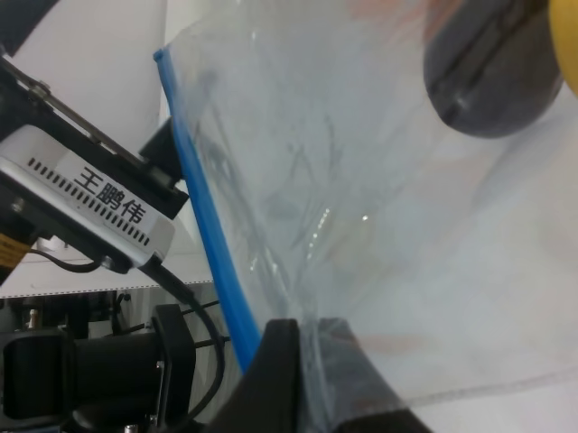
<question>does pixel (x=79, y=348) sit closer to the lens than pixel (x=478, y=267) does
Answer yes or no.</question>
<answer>No.</answer>
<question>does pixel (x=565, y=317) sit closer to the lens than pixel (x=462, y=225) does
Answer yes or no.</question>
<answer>Yes.</answer>
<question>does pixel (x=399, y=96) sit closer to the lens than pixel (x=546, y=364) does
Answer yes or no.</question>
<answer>No.</answer>
